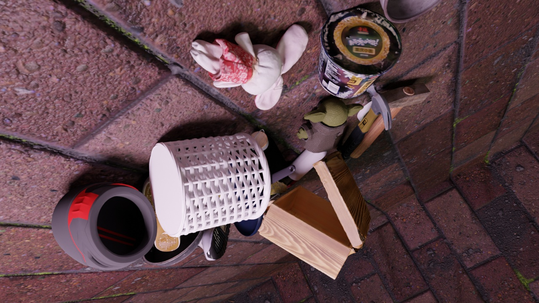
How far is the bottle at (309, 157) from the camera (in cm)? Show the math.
Edges: (289, 178), (334, 140)
Physical size across the line of sight ≈ 16.6 cm
Size in pixels = √((334 − 289)² + (178 − 140)²) = 59 px
Focal length ≈ 390 px
Depth = focal length × physical size / size in pixels = 390 × 16.6 / 59 = 109.7 cm
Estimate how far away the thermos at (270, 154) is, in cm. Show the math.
Edges: (260, 130), (280, 170)
Physical size across the line of sight ≈ 11.1 cm
Size in pixels = √((280 − 260)² + (170 − 130)²) = 45 px
Depth = focal length × physical size / size in pixels = 390 × 11.1 / 45 = 96.2 cm
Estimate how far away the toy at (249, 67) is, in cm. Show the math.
Edges: (190, 50), (304, 50)
Physical size across the line of sight ≈ 18.3 cm
Size in pixels = 304 − 190 = 114 px
Depth = focal length × physical size / size in pixels = 390 × 18.3 / 114 = 62.6 cm
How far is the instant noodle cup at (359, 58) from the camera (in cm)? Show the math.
Edges: (357, 7), (357, 96)
Physical size across the line of sight ≈ 16.0 cm
Size in pixels = 96 − 7 = 89 px
Depth = focal length × physical size / size in pixels = 390 × 16.0 / 89 = 70.1 cm
